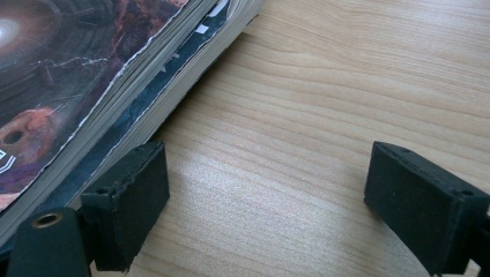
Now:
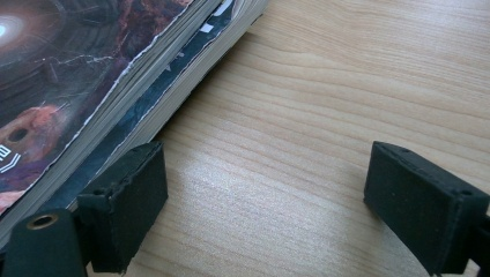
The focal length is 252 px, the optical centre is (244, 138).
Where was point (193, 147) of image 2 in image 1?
[189, 147]
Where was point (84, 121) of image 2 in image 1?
[79, 123]
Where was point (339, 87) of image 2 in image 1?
[335, 86]
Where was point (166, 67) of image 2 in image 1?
[162, 68]
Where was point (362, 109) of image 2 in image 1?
[358, 108]
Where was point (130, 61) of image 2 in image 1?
[124, 63]
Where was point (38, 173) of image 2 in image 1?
[33, 175]
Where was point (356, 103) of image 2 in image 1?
[352, 102]
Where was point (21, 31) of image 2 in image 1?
[17, 34]
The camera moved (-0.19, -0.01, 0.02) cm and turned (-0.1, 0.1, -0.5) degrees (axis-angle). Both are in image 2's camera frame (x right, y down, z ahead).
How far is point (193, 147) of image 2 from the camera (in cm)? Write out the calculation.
Match in image 1: (189, 147)
Lens distortion: small
Without the rotation = (189, 147) rotated by (0.1, -0.1, 0.5) degrees = (188, 146)
Parallax in x = 188 - 193 = -5 px, too small to triangulate
Depth by eye ≈ 11.2 cm
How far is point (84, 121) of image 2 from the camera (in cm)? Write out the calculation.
Match in image 1: (79, 123)
Lens distortion: small
Without the rotation = (79, 123) rotated by (0.1, -0.1, 0.5) degrees = (78, 121)
Parallax in x = 78 - 84 = -6 px, too small to triangulate
Depth by eye ≈ 7.7 cm
